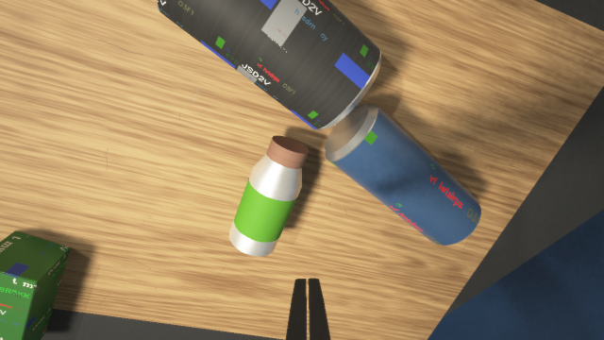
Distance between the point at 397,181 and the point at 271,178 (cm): 9.1
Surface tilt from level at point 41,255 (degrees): 90
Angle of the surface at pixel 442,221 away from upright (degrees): 81
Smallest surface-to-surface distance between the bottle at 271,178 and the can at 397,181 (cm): 1.2
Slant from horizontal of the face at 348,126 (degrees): 90
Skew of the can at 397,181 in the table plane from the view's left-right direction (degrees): 40
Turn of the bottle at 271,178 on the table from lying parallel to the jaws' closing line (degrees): 67
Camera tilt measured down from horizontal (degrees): 65
